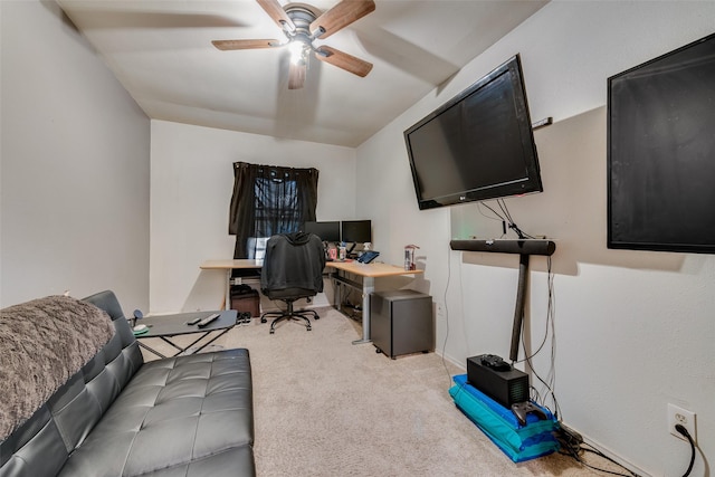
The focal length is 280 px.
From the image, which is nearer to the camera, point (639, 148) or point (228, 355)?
point (639, 148)

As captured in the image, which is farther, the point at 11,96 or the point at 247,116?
the point at 247,116

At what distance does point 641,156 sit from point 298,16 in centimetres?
197

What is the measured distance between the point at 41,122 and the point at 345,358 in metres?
2.62

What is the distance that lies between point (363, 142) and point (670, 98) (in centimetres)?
351

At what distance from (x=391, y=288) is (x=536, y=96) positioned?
7.69 ft

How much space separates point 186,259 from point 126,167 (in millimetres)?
1334

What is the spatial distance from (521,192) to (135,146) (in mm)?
3731

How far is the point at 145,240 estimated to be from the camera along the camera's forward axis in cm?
338

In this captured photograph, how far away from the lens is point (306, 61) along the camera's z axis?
6.89 feet

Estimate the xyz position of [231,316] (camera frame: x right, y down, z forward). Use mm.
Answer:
(-982, 611, 2191)

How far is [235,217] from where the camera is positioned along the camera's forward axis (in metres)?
3.86

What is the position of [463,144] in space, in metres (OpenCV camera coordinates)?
(0.70, -0.63, 1.87)

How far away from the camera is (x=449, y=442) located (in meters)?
1.52

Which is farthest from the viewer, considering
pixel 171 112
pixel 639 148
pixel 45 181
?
pixel 171 112

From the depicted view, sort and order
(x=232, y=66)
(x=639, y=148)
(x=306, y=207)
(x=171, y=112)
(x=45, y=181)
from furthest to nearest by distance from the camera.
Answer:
(x=306, y=207) > (x=171, y=112) > (x=232, y=66) > (x=45, y=181) > (x=639, y=148)

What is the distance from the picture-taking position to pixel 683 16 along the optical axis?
1.19 metres

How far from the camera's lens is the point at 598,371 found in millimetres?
1461

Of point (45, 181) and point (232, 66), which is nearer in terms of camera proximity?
point (45, 181)

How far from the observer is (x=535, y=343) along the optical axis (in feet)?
5.82

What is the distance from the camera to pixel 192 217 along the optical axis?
12.2 feet

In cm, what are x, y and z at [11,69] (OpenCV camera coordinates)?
(-177, -86, 143)

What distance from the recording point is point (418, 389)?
203cm
